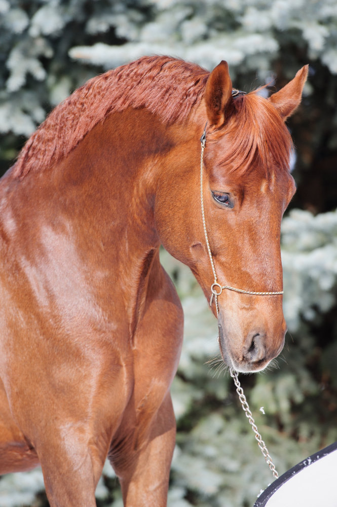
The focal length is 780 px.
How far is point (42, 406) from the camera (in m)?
1.46
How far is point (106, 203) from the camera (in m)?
1.50
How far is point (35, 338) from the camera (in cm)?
147.4
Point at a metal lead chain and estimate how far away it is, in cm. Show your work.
Pixel: (253, 424)
Edges: (230, 368), (276, 477)
Size in pixels = √((276 − 230)² + (477 − 368)²) = 118 px
True size ≈ 24.0 cm
Depth = focal length × true size ÷ size in pixels = 780 × 24.0 ÷ 118 = 158.6 cm
